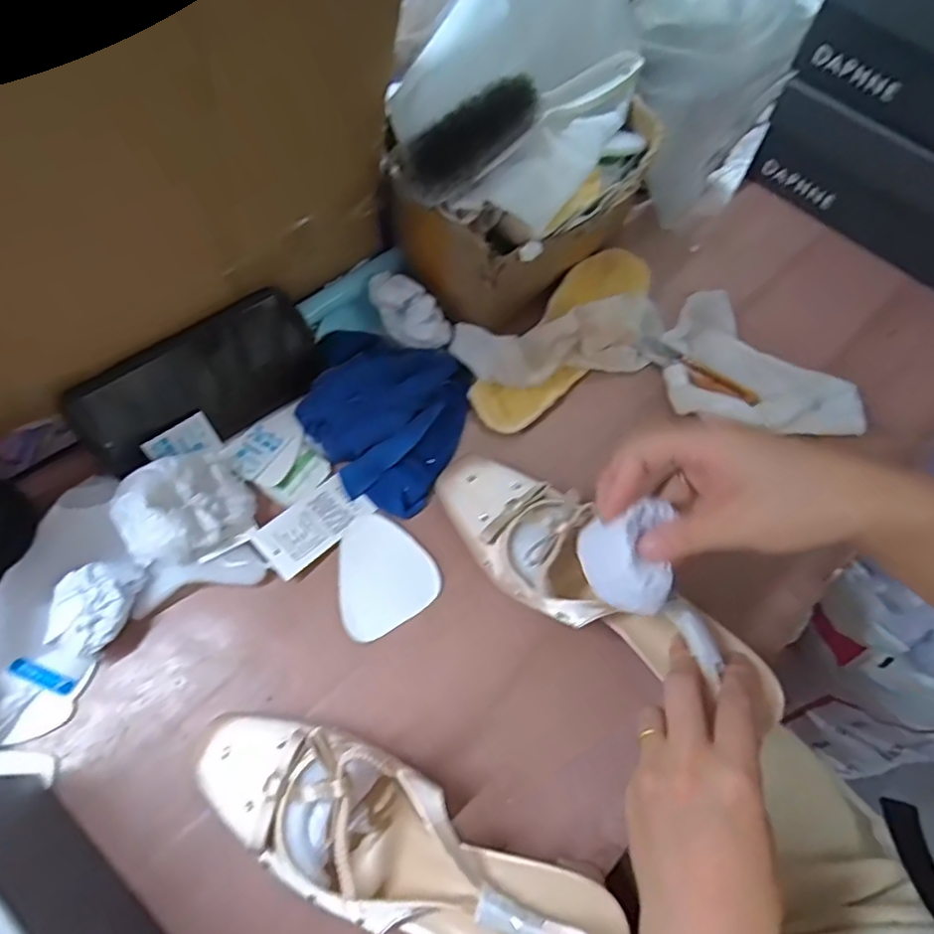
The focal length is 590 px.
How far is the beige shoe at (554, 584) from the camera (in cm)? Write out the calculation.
Edge pixels: (436, 489), (781, 687)
Real size across the line of sight: about 24.5 cm
Apparent size = sqrt((781 - 436)^2 + (687 - 489)^2) = 398 px
Distance from the camera = focal length * real size / apparent size = 590 * 24.5 / 398 = 36.3 cm
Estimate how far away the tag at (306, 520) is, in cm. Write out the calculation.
Edge pixels: (270, 568), (365, 496)
Real size across the line of sight: about 8.4 cm
Apparent size = sqrt((365 - 270)^2 + (568 - 496)^2) = 119 px
Distance from the camera = focal length * real size / apparent size = 590 * 8.4 / 119 = 41.6 cm
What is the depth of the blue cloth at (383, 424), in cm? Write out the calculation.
Edge pixels: (445, 351), (388, 514)
Real size across the line of sight: about 13.0 cm
Apparent size = sqrt((445 - 388)^2 + (514 - 351)^2) = 173 px
Distance from the camera = focal length * real size / apparent size = 590 * 13.0 / 173 = 44.3 cm
